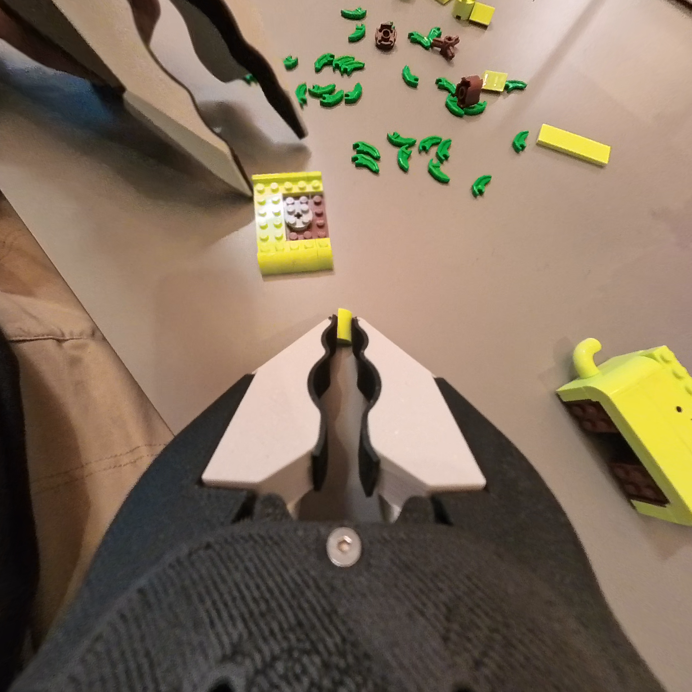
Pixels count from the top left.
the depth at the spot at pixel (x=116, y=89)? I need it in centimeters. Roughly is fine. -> 12 cm
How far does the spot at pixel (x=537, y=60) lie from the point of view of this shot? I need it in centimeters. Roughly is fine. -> 22 cm
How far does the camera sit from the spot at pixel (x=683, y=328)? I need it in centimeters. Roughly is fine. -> 17 cm
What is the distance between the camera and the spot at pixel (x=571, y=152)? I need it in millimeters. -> 198 mm
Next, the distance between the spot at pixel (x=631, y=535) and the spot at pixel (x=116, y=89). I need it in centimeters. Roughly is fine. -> 31 cm
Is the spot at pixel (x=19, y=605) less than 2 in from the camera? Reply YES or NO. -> NO
